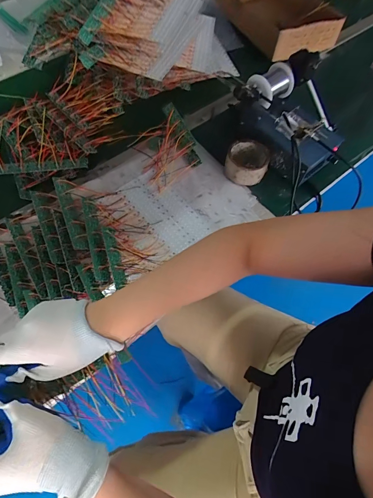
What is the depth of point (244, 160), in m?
0.606
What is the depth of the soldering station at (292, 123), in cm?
60.8
